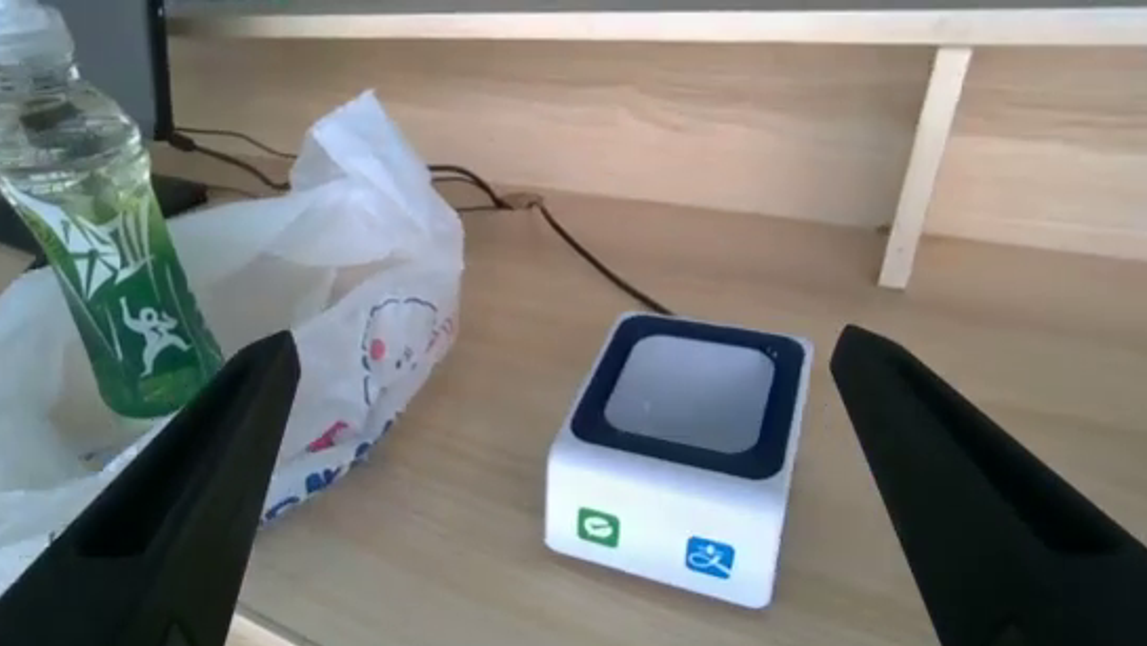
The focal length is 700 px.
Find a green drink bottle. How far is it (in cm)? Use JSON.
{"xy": [91, 232], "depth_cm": 31.8}
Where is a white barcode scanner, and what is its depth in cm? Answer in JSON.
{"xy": [680, 455], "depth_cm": 26.9}
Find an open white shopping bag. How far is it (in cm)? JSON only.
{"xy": [367, 316], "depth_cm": 34.7}
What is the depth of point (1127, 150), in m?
0.451
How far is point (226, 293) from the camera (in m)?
0.446
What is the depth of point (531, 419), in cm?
38.2
